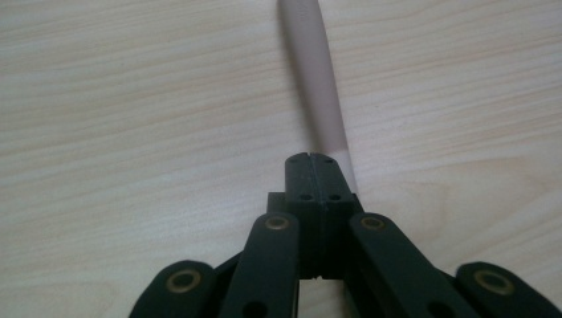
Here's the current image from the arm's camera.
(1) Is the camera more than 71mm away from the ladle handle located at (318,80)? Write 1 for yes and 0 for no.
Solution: 1
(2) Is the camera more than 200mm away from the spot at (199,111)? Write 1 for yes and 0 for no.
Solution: 0
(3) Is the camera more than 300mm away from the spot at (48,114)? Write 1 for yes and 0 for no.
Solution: 0
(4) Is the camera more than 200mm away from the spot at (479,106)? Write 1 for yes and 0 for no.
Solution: 0
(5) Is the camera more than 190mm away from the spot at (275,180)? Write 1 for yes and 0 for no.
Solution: 0
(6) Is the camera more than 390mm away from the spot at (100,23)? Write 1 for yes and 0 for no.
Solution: 0
